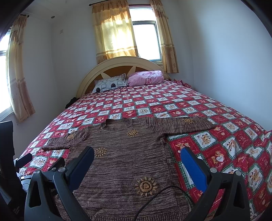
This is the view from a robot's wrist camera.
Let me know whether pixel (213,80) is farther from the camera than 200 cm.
No.

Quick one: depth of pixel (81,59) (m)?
1.585

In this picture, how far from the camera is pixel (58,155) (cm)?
35.6

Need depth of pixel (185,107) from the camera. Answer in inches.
24.0

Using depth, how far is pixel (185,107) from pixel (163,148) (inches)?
15.6

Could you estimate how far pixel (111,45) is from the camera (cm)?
152.2

